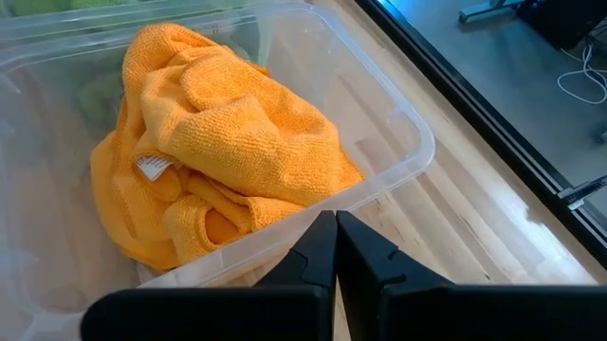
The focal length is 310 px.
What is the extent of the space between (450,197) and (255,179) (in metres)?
0.285

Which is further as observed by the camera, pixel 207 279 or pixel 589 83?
pixel 589 83

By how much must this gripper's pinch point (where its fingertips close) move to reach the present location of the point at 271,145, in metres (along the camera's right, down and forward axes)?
(-0.032, -0.034, 0.070)

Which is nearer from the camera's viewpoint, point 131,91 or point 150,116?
point 150,116

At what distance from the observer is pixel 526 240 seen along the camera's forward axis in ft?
1.199

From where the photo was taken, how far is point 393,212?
1.156ft

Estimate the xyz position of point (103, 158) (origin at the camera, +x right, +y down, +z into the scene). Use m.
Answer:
(-0.160, -0.010, 0.239)

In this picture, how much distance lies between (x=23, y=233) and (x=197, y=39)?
16.6 cm

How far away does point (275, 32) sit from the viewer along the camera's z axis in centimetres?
28.0

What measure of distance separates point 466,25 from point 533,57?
52.7 centimetres

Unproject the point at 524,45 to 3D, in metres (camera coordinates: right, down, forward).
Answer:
(1.601, -0.931, 2.259)

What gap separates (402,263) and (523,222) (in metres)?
0.397

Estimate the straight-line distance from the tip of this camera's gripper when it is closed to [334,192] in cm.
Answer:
9.7

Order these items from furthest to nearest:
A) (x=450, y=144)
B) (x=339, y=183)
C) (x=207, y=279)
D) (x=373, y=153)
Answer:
(x=450, y=144) → (x=373, y=153) → (x=339, y=183) → (x=207, y=279)

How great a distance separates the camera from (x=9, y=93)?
0.619ft

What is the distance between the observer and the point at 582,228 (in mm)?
371

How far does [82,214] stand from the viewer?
11.51 inches

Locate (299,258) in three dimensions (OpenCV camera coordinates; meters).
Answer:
(-0.002, 0.020, 0.070)

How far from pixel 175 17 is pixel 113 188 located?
0.144 m

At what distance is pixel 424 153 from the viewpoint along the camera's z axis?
211mm

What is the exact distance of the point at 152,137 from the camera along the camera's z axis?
0.186 metres

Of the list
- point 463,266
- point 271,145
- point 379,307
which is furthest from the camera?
point 463,266

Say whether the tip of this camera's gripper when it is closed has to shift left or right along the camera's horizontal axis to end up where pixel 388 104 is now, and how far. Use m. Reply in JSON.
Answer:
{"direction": "right", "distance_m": 0.051}

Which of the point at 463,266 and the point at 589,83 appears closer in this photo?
the point at 463,266

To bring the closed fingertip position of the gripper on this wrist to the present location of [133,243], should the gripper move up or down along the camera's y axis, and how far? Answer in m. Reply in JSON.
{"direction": "down", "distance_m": 0.037}

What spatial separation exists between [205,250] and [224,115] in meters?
0.078

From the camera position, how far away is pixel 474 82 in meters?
1.944
